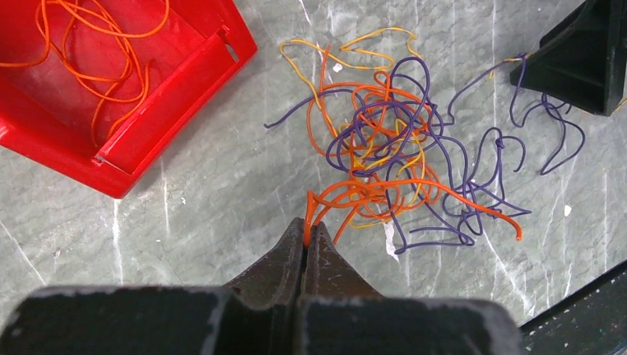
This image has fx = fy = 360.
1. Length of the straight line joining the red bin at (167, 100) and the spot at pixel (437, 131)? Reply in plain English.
I'd say 19.8 cm.
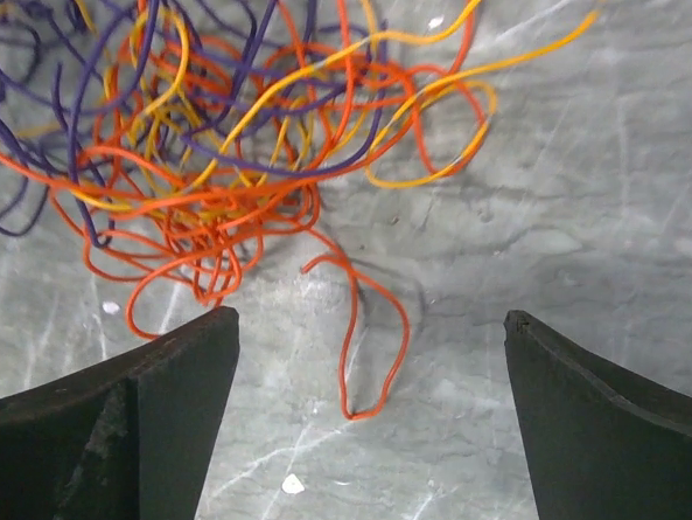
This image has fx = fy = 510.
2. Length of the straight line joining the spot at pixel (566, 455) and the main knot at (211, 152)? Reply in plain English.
I'd say 13.9 cm.
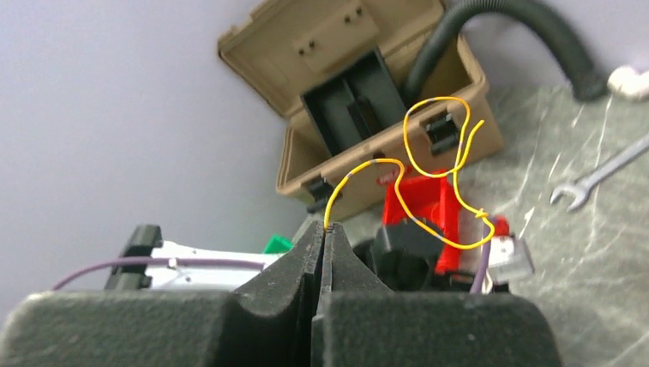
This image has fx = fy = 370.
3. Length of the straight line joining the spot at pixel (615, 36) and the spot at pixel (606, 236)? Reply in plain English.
I'd say 32.3 cm.
